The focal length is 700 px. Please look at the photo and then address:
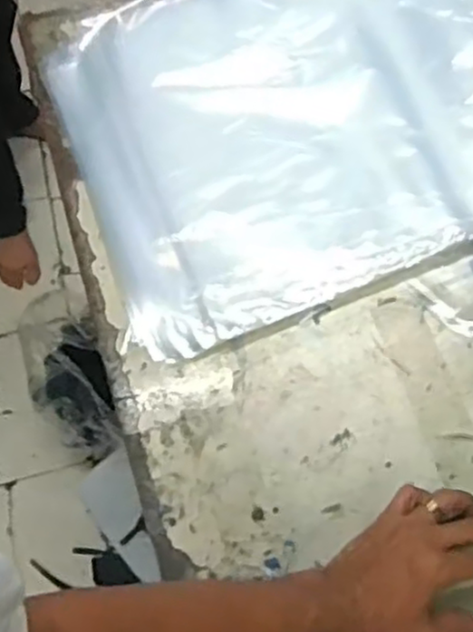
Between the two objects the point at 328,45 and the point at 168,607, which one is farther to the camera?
the point at 328,45

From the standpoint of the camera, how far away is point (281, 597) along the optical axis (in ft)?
1.596

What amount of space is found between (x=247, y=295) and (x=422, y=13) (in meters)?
0.351

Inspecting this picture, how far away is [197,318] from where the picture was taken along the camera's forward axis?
0.648 metres

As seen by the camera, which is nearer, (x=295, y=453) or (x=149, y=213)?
(x=295, y=453)

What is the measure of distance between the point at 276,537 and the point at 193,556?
0.068 metres

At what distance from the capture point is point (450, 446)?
1.959 feet

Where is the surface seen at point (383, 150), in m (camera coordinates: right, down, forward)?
(0.146, -0.163, 0.677)

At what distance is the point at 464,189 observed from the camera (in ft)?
2.127

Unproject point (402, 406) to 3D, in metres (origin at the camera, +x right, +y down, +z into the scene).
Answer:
(0.148, 0.080, 0.616)

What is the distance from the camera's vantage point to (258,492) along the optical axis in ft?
1.963

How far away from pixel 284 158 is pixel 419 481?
0.327 metres

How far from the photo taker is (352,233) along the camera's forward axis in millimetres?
653

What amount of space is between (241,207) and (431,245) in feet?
0.602

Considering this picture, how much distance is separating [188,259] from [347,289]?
0.493 feet

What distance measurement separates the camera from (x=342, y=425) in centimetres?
61.7

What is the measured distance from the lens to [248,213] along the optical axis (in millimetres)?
667

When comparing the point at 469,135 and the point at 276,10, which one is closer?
the point at 469,135

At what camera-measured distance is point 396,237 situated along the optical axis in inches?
25.47

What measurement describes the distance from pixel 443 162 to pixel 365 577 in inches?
15.14

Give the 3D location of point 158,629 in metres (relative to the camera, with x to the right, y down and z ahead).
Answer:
(-0.045, 0.186, 0.437)

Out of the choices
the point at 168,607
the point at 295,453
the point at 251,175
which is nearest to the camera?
the point at 168,607

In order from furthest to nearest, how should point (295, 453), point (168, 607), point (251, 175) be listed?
1. point (251, 175)
2. point (295, 453)
3. point (168, 607)
